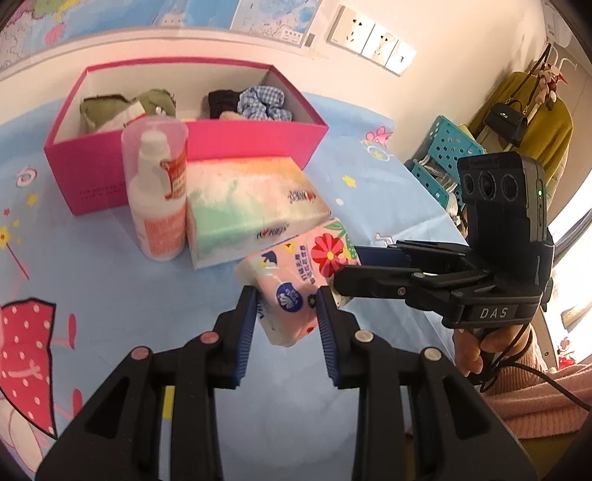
Seen from the camera, the point at (277, 226) lies at a depth of 190 millimeters.
Seen from the camera, the point at (150, 120) lies at a depth of 110 millimeters.
Seen from the camera, the point at (360, 64) lies at a depth of 376 millimeters.
Seen from the camera, the point at (170, 227) lies at a depth of 152 millimeters.
